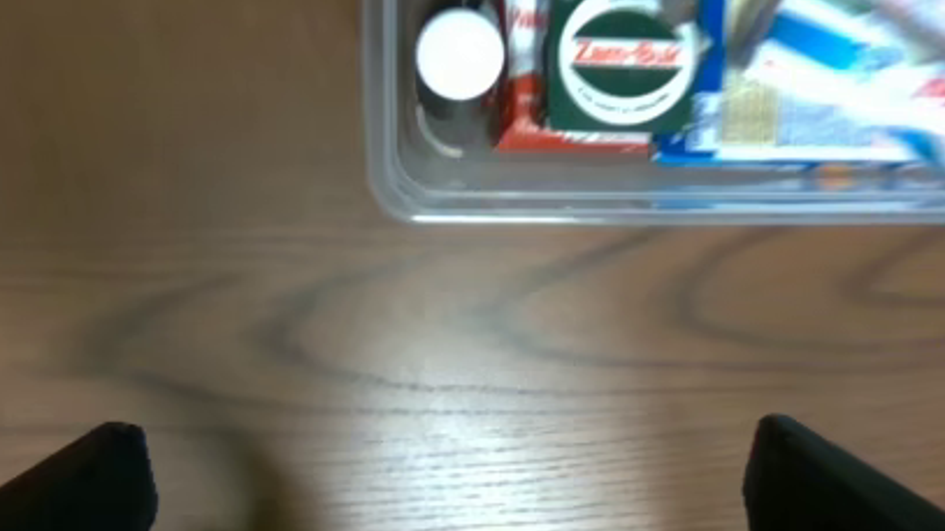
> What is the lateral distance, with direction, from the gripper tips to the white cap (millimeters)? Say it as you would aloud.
ten millimetres right
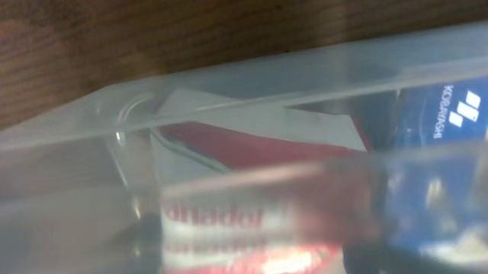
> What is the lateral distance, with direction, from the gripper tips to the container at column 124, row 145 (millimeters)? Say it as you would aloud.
fifty-six millimetres left
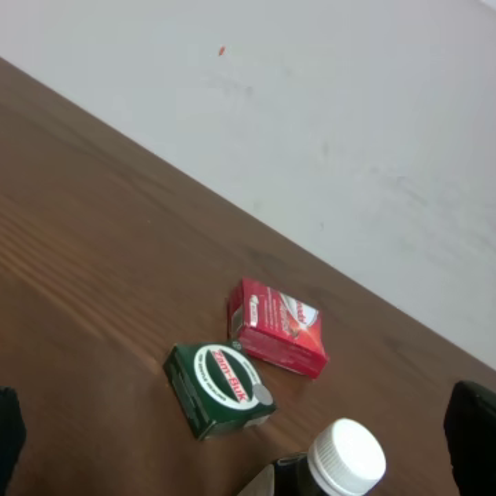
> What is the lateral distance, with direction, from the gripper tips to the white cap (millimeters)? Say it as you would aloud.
fifty-two millimetres right
